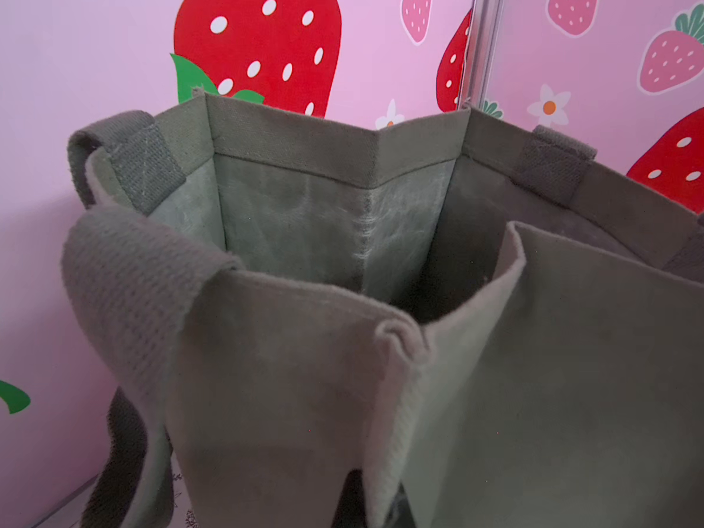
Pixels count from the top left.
- Tell me: the surface at 429,18 or the surface at 292,160, which is nearer the camera?
- The surface at 292,160 is in front.
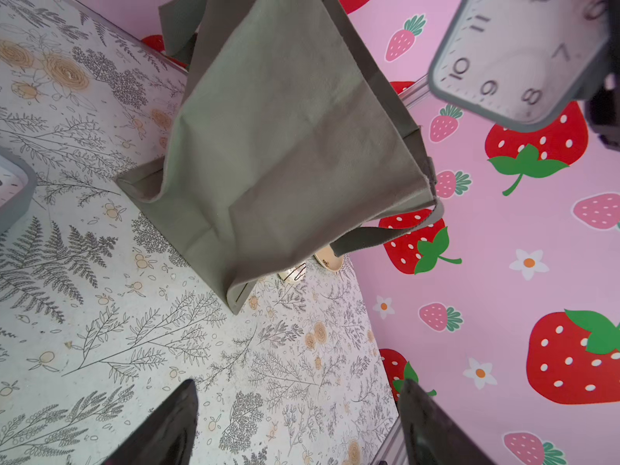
- Tell me: the bag near 280,152 or the surface at 376,441, which is nearer the camera?
- The bag near 280,152 is in front.
